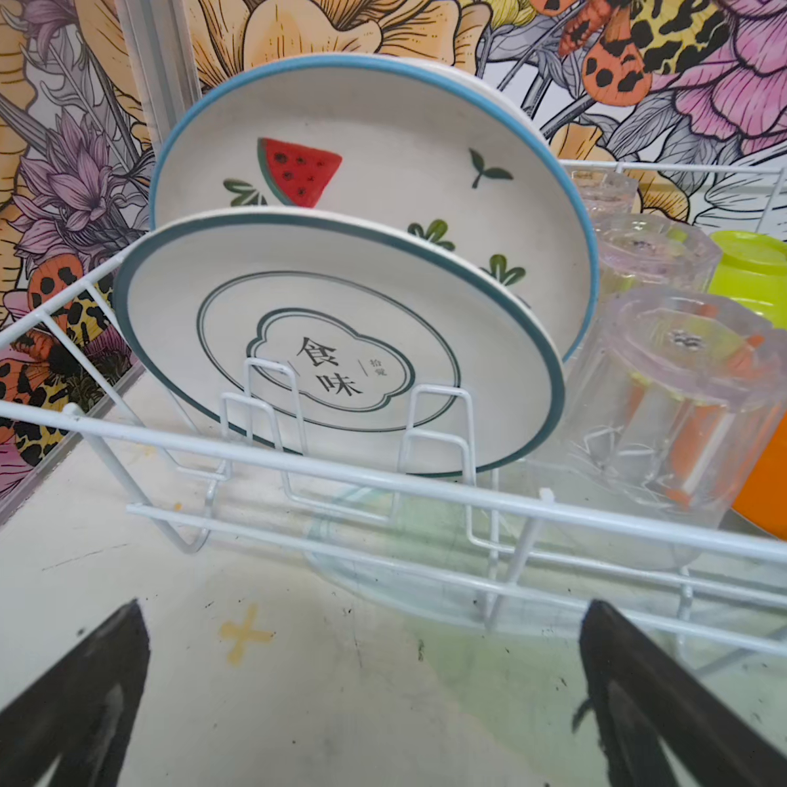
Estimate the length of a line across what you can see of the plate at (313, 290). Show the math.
Real size ≈ 16.0 cm
Edges: (115, 286), (563, 391)
Size in pixels = sqrt((563 - 115)^2 + (391 - 286)^2) = 460 px
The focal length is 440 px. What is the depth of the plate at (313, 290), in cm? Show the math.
Distance = focal length * real size / size in pixels = 440 * 16.0 / 460 = 15.3 cm
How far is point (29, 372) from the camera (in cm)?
31.7
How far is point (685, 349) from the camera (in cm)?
16.6
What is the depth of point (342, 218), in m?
0.125
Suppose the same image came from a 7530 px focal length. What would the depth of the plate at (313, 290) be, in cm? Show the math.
Distance = focal length * real size / size in pixels = 7530 * 16.0 / 460 = 261.9 cm
